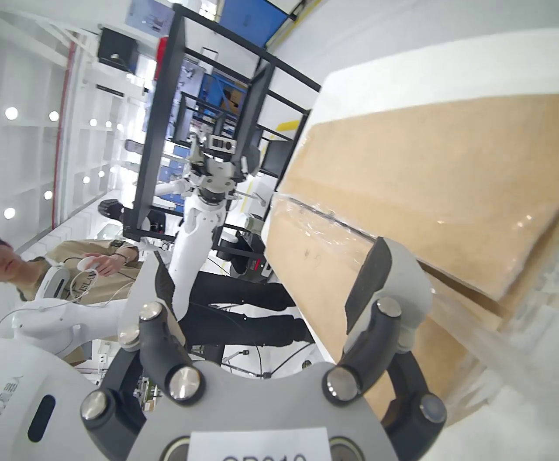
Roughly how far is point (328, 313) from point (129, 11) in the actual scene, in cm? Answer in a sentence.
From point (328, 313) to point (129, 11) it is 372.9 cm.
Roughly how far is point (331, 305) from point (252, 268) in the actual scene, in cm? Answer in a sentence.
From point (331, 305) to point (252, 268) it is 129.4 cm.
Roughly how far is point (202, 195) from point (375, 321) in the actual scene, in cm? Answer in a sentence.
From point (202, 195) to point (375, 321) it is 49.6 cm.
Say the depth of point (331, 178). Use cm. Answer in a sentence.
Seen from the camera, point (331, 178) lies at a depth of 24.7 cm.
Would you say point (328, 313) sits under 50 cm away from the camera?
Yep
